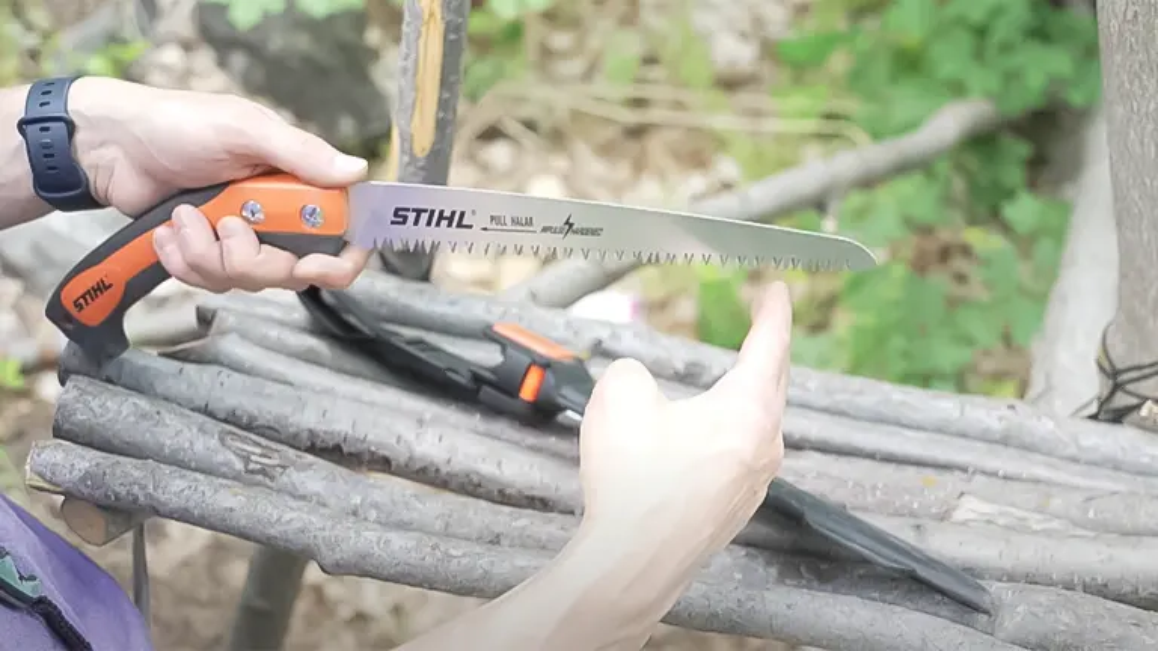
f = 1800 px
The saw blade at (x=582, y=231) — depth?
37.1in.

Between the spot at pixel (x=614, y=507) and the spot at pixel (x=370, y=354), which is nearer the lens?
The spot at pixel (x=614, y=507).

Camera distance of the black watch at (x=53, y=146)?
36.9in.

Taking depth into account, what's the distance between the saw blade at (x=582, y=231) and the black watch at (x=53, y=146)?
11.0in.

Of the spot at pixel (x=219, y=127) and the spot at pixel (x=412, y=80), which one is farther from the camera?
The spot at pixel (x=412, y=80).

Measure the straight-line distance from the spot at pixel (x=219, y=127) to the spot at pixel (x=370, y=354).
7.2in.

